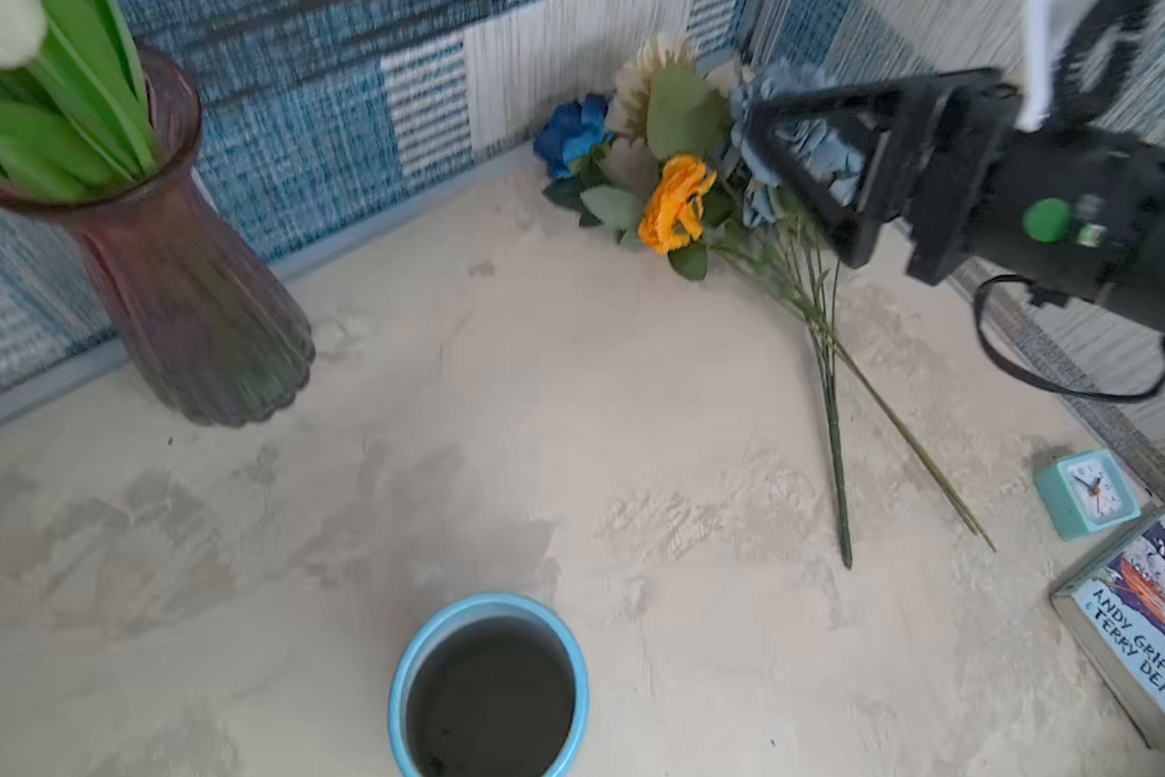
The orange flower @ (669, 229) lies at roughly 21.1 in from the camera.
For the teal clock @ (1091, 501), the width is 3.0 in.
The straight-line distance between the teal clock @ (1091, 501) and the orange flower @ (669, 229) is 16.4 in.
